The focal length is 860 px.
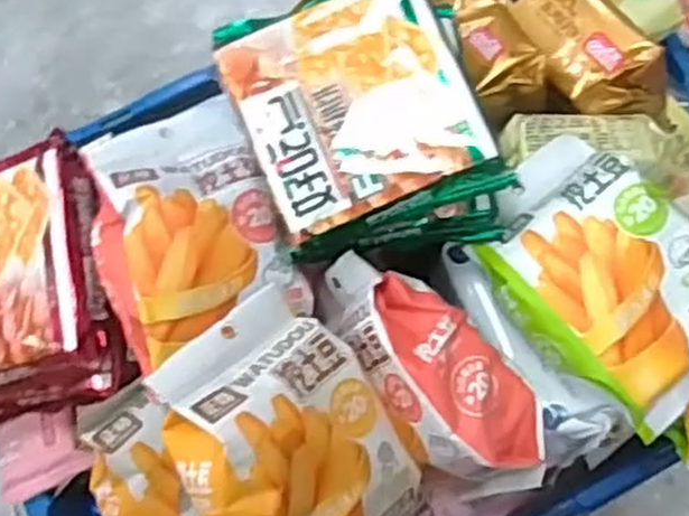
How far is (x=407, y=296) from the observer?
19.04 inches

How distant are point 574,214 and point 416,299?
0.332ft

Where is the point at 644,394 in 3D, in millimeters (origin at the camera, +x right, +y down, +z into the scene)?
(166, 75, 457)

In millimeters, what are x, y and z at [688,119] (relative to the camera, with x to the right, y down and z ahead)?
(260, -105, 615)

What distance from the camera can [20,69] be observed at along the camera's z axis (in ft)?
4.93

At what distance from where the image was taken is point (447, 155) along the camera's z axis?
45.3cm

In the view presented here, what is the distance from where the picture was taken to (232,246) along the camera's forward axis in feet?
1.62

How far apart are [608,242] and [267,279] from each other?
19.4cm

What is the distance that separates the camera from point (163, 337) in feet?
1.58

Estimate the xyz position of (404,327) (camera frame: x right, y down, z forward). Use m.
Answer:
(0.036, 0.039, 0.484)

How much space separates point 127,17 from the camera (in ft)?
4.88

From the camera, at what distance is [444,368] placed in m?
0.47

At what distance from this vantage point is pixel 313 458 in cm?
44.9

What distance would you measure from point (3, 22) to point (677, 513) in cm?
135.3

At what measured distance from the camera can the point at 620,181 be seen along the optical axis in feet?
1.54
